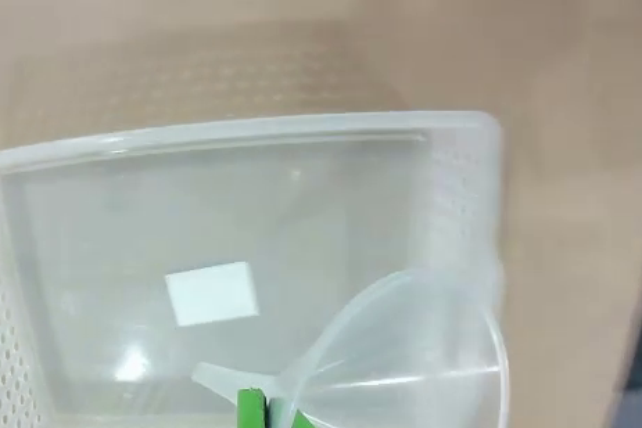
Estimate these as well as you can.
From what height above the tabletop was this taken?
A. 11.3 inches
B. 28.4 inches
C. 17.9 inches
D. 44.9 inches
A.
